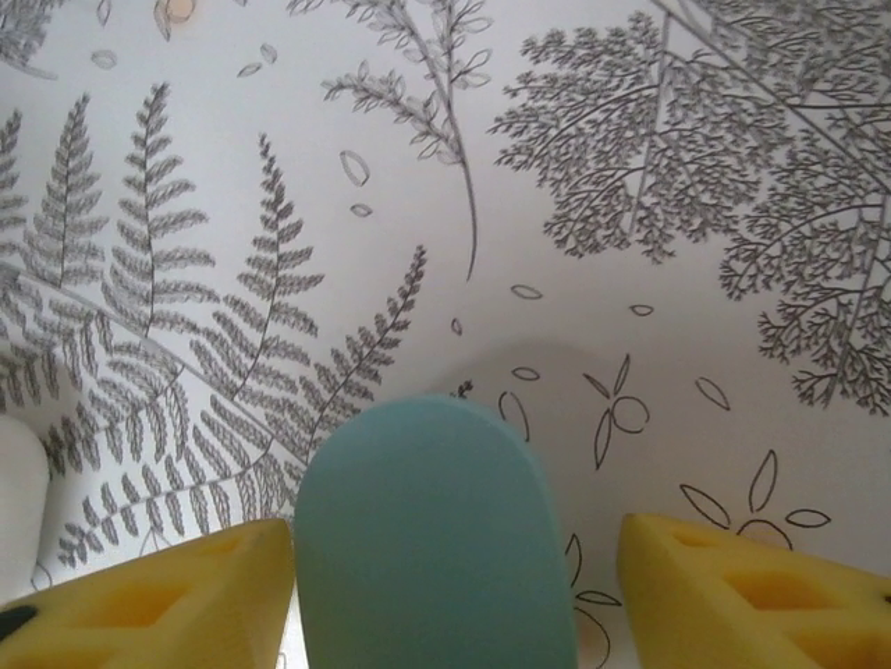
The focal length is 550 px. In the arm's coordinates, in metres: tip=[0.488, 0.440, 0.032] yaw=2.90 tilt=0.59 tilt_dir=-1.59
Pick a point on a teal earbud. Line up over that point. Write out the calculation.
Teal earbud: at (432, 544)
Going straight down, the gripper lands at: (456, 541)
Error right in the picture ≈ -0.001 m
Error up in the picture ≈ 0.004 m
Picture right, in the arm's axes = (cos(yaw), sin(yaw)) = (cos(2.90), sin(2.90)) = (-0.971, 0.239)
Picture up, in the arm's axes = (-sin(yaw), cos(yaw)) = (-0.239, -0.971)
Move = error right * picture right + error up * picture up = -0.001 * (-0.971, 0.239) + 0.004 * (-0.239, -0.971) = (0.000, -0.004) m
Goal = tip + move = (0.488, 0.440) + (0.000, -0.004) = (0.488, 0.436) m
Length of the move = sqrt(0.000^2 + (-0.004)^2) = 0.004 m
Lined up before the move (within 0.02 m)? 0.004 < 0.02, so yes
